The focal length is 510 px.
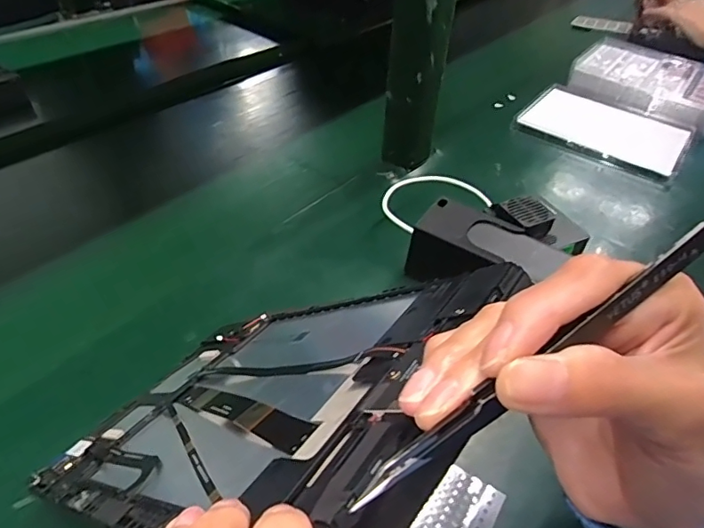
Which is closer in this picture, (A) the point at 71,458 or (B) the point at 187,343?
(A) the point at 71,458

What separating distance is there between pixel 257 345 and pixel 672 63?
31.08 inches

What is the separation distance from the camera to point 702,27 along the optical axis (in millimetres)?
778

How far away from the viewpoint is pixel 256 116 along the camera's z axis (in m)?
1.16

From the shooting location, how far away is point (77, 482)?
0.785 ft

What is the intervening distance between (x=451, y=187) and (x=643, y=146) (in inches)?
16.15

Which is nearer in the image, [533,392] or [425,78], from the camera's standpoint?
[533,392]

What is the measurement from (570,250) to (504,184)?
14.6 centimetres

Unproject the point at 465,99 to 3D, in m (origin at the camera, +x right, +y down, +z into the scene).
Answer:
(0.201, -0.291, 0.897)

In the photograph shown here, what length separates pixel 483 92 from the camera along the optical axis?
2.868 feet

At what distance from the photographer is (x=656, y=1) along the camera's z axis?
2.972 ft

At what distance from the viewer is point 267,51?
0.97m

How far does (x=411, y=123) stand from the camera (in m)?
0.55

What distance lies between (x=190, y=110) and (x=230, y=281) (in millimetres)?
870

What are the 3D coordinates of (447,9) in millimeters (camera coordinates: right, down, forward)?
(91, -242, 485)

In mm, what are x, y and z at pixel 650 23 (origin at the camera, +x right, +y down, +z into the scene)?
(517, -416, 872)

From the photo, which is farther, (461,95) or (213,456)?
(461,95)

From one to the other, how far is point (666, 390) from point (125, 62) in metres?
1.17

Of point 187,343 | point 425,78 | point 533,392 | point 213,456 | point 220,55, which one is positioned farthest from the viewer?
point 220,55

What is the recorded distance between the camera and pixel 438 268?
438mm

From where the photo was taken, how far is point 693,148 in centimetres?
62.5

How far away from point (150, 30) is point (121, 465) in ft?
3.32

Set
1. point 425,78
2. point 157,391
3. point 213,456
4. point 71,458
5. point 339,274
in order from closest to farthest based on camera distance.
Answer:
1. point 213,456
2. point 71,458
3. point 157,391
4. point 339,274
5. point 425,78
